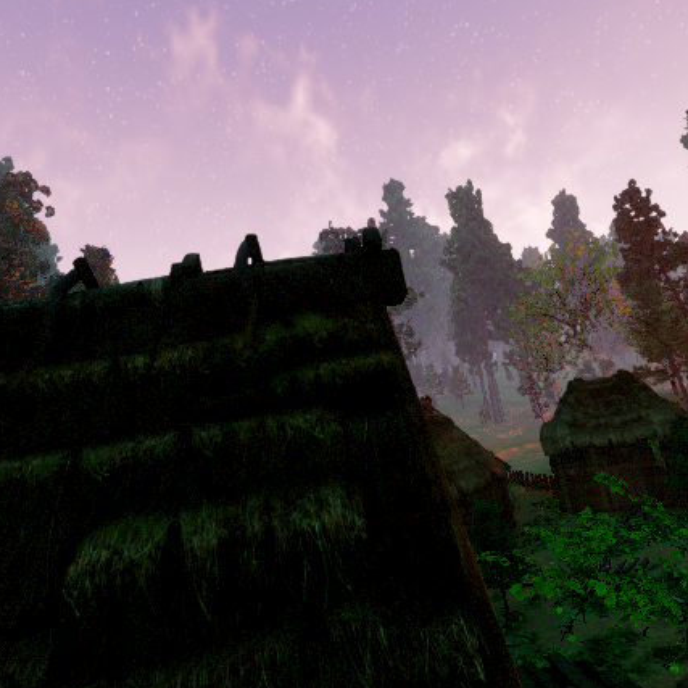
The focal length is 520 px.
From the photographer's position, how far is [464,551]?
3.02 metres

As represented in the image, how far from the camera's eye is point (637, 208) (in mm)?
57917

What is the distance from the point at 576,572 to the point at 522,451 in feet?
177

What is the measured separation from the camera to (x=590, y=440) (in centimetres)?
2607

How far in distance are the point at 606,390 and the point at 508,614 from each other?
14698 millimetres

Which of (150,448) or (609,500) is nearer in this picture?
(150,448)

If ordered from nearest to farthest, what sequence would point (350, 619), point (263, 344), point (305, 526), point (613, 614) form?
1. point (350, 619)
2. point (305, 526)
3. point (263, 344)
4. point (613, 614)

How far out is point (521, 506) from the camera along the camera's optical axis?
31.7 m

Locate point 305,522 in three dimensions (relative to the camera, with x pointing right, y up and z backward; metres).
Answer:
(-0.22, -1.00, -3.05)

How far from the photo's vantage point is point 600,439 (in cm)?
2586

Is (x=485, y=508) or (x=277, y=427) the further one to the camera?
(x=485, y=508)

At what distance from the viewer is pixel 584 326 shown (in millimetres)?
67382

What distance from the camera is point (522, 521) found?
98.0 ft

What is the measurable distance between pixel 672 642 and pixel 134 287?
14980 millimetres

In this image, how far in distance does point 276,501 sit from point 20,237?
82.4 meters

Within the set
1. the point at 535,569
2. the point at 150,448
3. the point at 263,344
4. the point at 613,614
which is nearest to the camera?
the point at 150,448

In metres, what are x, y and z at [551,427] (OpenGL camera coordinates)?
(10.90, -4.25, -27.34)

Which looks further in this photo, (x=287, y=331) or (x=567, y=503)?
(x=567, y=503)

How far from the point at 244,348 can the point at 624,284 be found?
62979 millimetres

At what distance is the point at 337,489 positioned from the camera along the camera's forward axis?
10.6ft

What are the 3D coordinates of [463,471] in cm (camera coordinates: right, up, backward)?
(620, -644, -2740)

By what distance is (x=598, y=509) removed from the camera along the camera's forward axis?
26465 millimetres

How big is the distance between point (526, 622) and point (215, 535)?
17.0 metres
